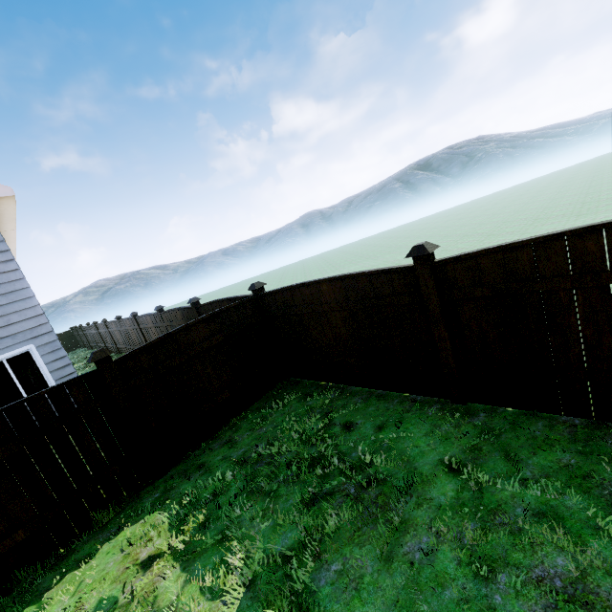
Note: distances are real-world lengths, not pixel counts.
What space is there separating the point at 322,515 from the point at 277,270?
4304 cm

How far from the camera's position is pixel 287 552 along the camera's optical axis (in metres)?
2.96

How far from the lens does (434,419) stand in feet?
13.4

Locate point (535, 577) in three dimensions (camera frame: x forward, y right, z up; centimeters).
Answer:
(220, 165, -195)

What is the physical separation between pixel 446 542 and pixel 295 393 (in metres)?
3.77

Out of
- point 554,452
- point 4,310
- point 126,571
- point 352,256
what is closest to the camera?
point 554,452

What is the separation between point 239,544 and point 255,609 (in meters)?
0.65

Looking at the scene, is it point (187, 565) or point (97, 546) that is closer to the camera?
point (187, 565)

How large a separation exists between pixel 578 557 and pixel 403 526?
4.15 ft

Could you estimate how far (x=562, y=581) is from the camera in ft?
6.98

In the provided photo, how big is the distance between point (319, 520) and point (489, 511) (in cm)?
157

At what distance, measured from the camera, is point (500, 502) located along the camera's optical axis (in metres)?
2.77

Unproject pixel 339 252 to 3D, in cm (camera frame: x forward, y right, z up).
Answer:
(3753, 416, 651)

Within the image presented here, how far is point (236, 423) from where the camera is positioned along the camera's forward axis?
18.9 ft

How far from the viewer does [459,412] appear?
13.3 feet

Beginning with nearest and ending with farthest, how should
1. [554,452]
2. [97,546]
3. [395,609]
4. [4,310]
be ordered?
[395,609]
[554,452]
[97,546]
[4,310]

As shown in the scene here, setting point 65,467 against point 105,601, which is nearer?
point 105,601

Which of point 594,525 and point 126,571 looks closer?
point 594,525

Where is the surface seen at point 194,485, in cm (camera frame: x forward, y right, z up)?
(444, -162, -260)

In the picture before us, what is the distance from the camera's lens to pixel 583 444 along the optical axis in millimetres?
3037

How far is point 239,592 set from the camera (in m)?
2.79

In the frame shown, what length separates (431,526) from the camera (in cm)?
278

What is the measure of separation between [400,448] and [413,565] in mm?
1357
